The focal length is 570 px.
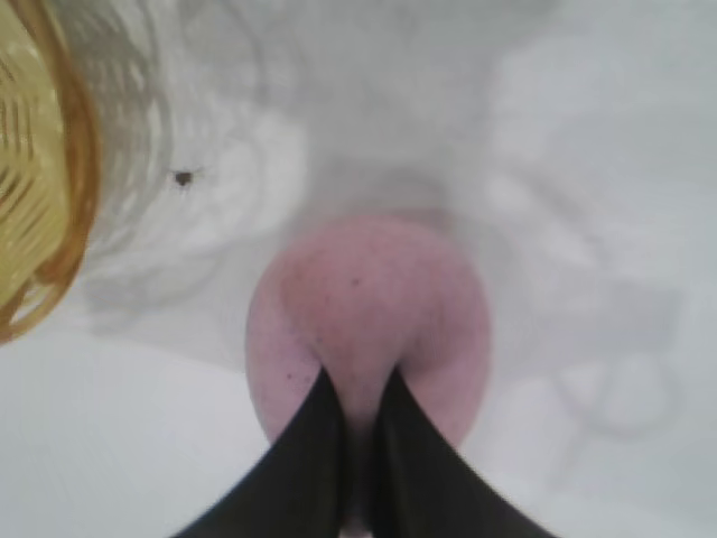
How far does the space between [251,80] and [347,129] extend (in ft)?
0.083

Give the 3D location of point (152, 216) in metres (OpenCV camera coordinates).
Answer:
(-0.054, -0.010, 0.149)

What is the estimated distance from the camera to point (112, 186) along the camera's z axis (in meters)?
0.147

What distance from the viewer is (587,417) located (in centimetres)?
16.8

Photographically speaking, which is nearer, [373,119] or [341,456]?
[341,456]

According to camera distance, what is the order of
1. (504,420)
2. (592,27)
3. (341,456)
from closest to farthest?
1. (341,456)
2. (592,27)
3. (504,420)

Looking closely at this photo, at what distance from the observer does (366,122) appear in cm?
13.9

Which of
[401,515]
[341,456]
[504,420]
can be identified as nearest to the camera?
[401,515]

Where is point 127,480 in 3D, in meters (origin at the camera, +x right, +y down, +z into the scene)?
(-0.074, 0.070, 0.182)

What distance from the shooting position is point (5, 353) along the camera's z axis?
165 millimetres

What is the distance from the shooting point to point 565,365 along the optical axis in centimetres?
16.2

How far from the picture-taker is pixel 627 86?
135mm

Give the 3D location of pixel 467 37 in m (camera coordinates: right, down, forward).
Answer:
(0.024, -0.050, 0.132)

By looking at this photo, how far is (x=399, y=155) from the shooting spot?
5.60 inches

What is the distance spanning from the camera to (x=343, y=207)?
0.484ft

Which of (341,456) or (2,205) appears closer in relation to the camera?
(341,456)

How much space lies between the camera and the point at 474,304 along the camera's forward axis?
0.152 metres

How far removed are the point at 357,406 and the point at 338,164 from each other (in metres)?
0.063

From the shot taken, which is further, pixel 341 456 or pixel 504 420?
pixel 504 420

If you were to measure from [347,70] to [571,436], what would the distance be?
121mm

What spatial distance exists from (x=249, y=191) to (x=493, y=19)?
0.232 feet

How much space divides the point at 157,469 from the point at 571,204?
0.476ft
